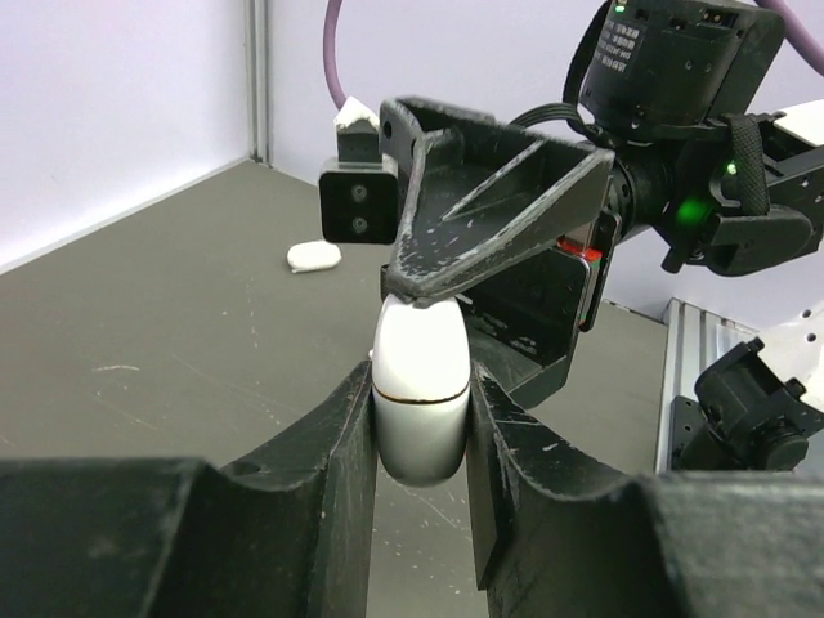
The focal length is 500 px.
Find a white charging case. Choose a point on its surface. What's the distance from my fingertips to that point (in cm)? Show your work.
Where the fingertips would meet: pixel (421, 374), depth ~ 14.9 cm
White charging case: pixel (419, 354), depth ~ 11.0 cm
Forward = object depth - fingertip depth = 11.0 - 14.9 = -3.9 cm
Right of the fingertips ~ -0.1 cm
Down from the fingertips ~ -0.9 cm
Total distance = sqrt(forward**2 + right**2 + down**2) = sqrt((-3.9)**2 + (-0.1)**2 + (-0.9)**2) = 4.0 cm
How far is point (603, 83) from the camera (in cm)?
21.9
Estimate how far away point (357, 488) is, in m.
0.09
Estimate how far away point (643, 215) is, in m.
0.24
